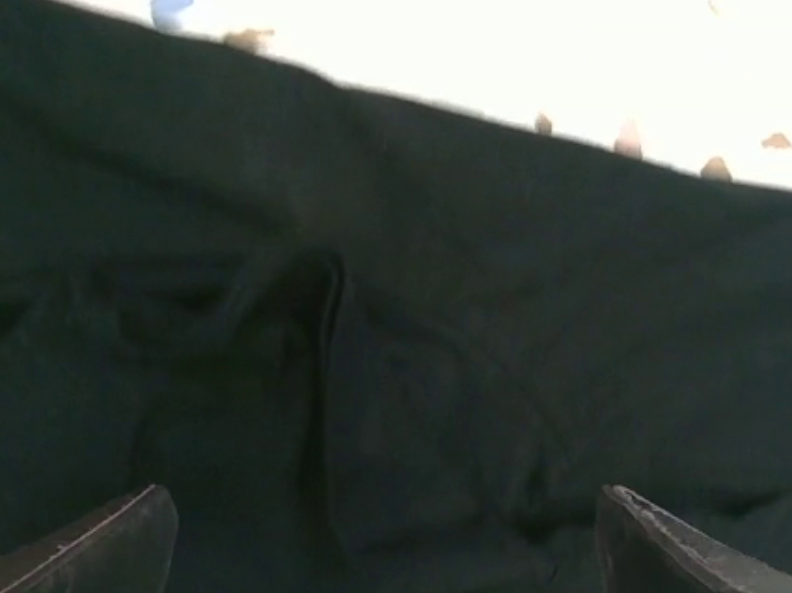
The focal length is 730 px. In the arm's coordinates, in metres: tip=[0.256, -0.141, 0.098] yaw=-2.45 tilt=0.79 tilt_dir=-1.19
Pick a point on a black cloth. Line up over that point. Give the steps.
Black cloth: pixel (125, 256)
Spot straight below the gripper: (310, 432)
Gap right in the picture ~ -0.053 m
Gap up in the picture ~ 0.053 m
Picture right, in the arm's axes = (cos(yaw), sin(yaw)) = (cos(-2.45), sin(-2.45)) = (-0.770, -0.638)
Picture up, in the arm's axes = (-sin(yaw), cos(yaw)) = (0.638, -0.770)
Move = gap right * picture right + gap up * picture up = -0.053 * (-0.770, -0.638) + 0.053 * (0.638, -0.770) = (0.075, -0.007) m
Goal = tip + move = (0.256, -0.141) + (0.075, -0.007) = (0.331, -0.148) m
Distance to move = sqrt(0.075**2 + (-0.007)**2) = 0.075 m
Lined up before the move (within 0.02 m)? 0.075 >= 0.02, so no
